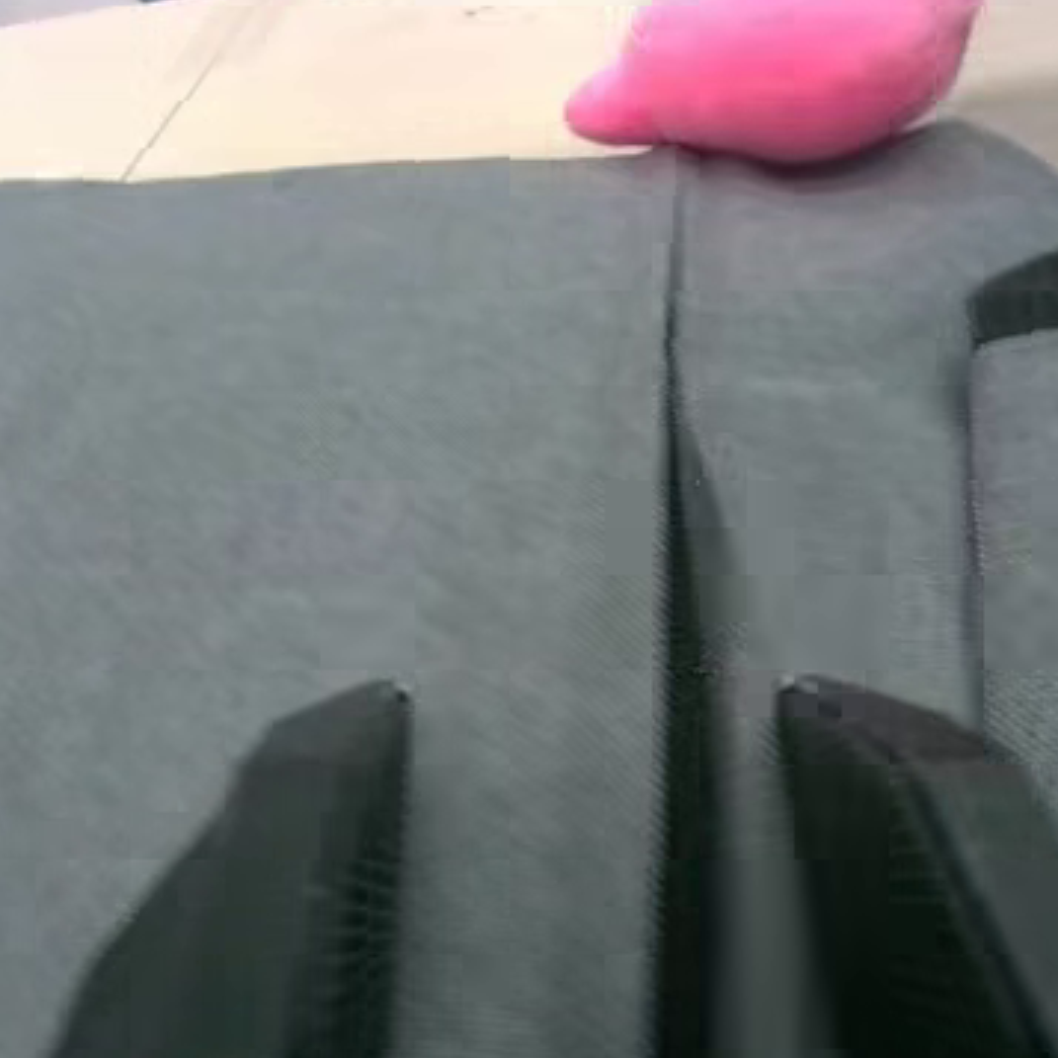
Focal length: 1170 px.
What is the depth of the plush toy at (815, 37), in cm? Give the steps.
Physical size ≈ 6.7 cm
Edges: (629, 37), (967, 37)
Size in the image = 967 - 629 = 338 px
Distance = focal length · physical size / size in the image = 1170 · 6.7 / 338 = 23.2 cm
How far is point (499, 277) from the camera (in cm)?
17.1
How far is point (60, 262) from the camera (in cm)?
18.4
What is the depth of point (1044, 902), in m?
0.06
